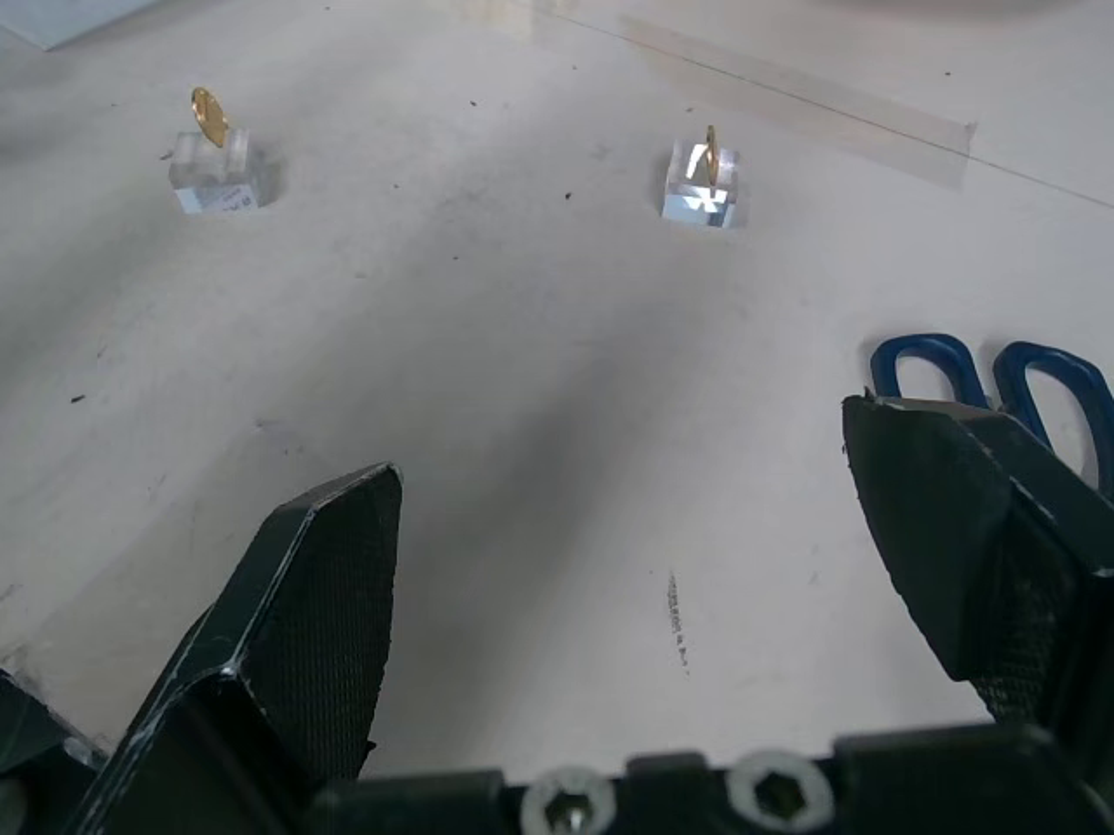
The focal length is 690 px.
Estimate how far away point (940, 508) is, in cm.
7.6
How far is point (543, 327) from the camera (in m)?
0.248
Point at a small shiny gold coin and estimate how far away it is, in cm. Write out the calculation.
Location: (206, 108)
Edge pixels: (198, 87), (222, 147)
Apparent span = sqrt((222 - 198)**2 + (147 - 87)**2) = 65 px
True span ~ 2.4 cm
Depth = focal length * true span / apparent span = 690 * 2.4 / 65 = 25.5 cm
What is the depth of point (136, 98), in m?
0.292
